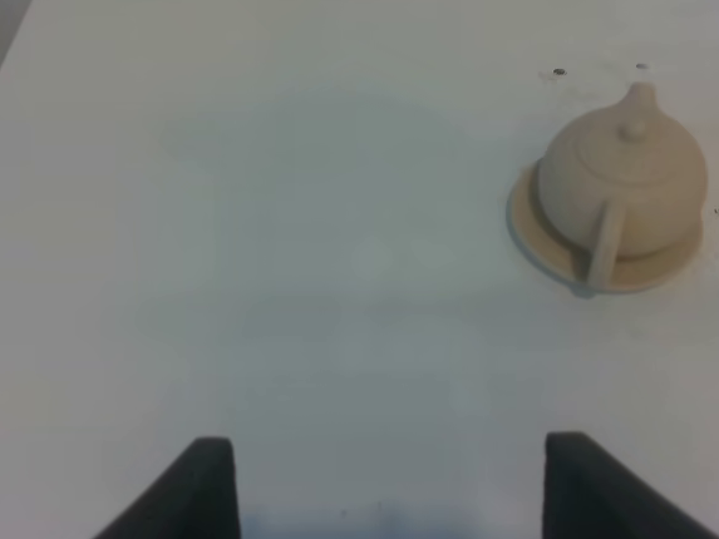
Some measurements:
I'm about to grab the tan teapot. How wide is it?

10.1 cm.

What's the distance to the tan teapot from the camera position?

39.5 cm.

